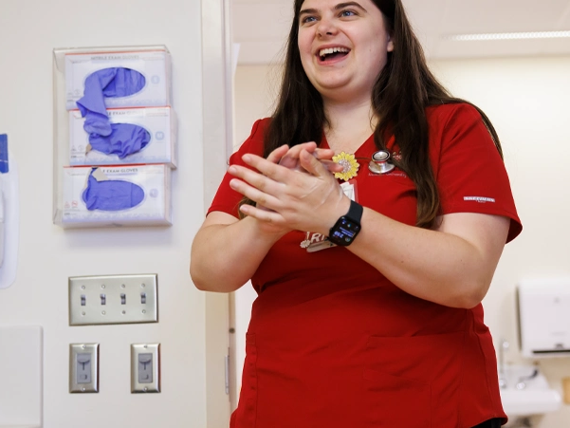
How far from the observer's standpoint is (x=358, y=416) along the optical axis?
3.90ft

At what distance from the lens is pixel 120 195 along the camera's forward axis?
194 cm

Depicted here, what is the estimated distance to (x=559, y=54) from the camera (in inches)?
191

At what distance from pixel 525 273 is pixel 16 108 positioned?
343 centimetres

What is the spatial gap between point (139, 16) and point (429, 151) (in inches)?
41.5

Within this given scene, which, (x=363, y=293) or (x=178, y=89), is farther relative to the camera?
(x=178, y=89)

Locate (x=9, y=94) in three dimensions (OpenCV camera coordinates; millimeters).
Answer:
(-712, -308, 2074)

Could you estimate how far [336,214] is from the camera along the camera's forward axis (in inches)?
44.7

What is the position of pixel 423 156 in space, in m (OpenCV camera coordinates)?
(0.23, -0.09, 1.30)

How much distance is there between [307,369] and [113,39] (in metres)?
1.18

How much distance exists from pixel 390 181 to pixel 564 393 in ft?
12.4

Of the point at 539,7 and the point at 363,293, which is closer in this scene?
the point at 363,293

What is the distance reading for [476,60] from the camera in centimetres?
488

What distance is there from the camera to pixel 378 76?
1.47 metres

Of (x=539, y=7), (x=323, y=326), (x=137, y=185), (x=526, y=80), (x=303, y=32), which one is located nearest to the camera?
(x=323, y=326)

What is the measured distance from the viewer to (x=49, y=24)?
2091mm

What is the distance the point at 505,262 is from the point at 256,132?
3471mm

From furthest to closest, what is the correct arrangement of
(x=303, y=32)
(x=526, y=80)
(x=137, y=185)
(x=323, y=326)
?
1. (x=526, y=80)
2. (x=137, y=185)
3. (x=303, y=32)
4. (x=323, y=326)

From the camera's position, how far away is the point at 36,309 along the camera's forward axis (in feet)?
6.57

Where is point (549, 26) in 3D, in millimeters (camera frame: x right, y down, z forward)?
(1441, -1022, 4320)

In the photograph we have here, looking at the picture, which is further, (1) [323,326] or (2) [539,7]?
(2) [539,7]

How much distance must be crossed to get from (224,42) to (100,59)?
315mm

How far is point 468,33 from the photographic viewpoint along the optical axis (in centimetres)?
441
